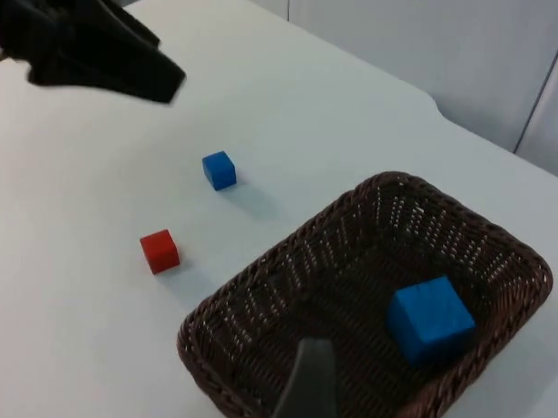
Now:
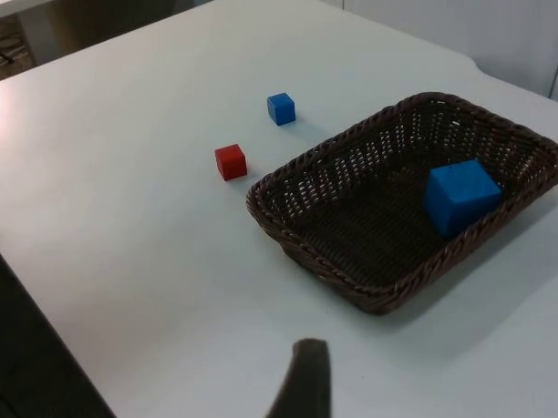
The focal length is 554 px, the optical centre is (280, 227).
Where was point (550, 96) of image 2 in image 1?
[516, 148]
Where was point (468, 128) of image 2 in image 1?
[433, 217]
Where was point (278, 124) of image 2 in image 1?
[216, 188]
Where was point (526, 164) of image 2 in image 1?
[499, 268]
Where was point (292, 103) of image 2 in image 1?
[232, 166]
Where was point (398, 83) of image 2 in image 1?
[352, 130]
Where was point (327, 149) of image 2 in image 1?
[275, 259]
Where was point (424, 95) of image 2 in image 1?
[385, 177]
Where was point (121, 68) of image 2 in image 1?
[26, 101]
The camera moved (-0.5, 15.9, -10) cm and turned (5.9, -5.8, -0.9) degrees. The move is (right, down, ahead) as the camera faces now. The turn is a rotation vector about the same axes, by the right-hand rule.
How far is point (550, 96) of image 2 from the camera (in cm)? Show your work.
Same point in image 1: (516, 148)
Lens distortion: small
Without the rotation = (516, 148) rotated by (-5.9, 5.8, 0.9) degrees = (584, 207)
Shift in y = 207 − 96 = 111 px
Pixels from centre = 207 − 227 = -20 px
Depth = (focal length × move down − pixels from centre × move ahead) ÷ shift = (554 × 15.9 − (-20) × (-10)) ÷ 111 = (8808.6 − 200) ÷ 111 = 8608.6 ÷ 111 = 77.6 cm
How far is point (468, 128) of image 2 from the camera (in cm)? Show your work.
Same point in image 1: (433, 217)
Lens distortion: small
Without the rotation = (433, 217) rotated by (-5.9, 5.8, 0.9) degrees = (496, 278)
Shift in y = 278 − 128 = 150 px
Pixels from centre = 278 − 227 = 51 px
Depth = (focal length × move down − pixels from centre × move ahead) ÷ shift = (554 × 15.9 − 51 × (-10)) ÷ 150 = (8808.6 − (-510)) ÷ 150 = 9318.6 ÷ 150 = 62.1 cm
